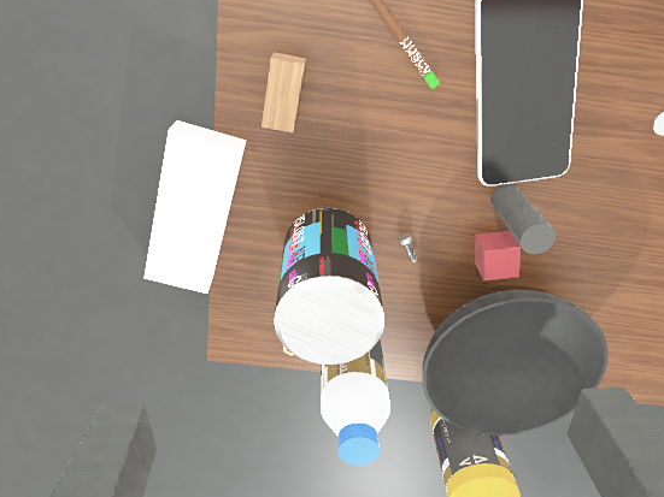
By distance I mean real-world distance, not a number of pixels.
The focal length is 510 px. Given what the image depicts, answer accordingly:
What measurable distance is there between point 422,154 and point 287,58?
127 millimetres

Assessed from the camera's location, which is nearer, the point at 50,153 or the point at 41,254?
the point at 50,153

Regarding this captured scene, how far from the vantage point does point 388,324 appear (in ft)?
1.568

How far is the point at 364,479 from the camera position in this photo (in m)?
0.590

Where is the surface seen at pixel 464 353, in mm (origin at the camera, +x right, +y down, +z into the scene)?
(126, 100, 491)

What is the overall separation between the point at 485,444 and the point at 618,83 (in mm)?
325

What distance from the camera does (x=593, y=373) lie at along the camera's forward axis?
45.5 centimetres

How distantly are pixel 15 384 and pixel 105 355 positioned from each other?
0.106 meters

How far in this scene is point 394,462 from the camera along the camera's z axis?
57.7cm

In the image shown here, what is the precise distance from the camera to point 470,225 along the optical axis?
42.7 cm

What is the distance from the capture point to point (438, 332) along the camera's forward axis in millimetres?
430

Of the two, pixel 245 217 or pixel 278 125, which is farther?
pixel 245 217

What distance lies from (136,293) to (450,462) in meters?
0.326

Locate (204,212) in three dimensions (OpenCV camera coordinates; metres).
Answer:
(-0.098, -0.028, 0.388)

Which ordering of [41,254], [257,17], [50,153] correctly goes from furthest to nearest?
1. [41,254]
2. [50,153]
3. [257,17]

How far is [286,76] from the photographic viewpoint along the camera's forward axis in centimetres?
34.0

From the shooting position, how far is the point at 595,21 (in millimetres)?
349
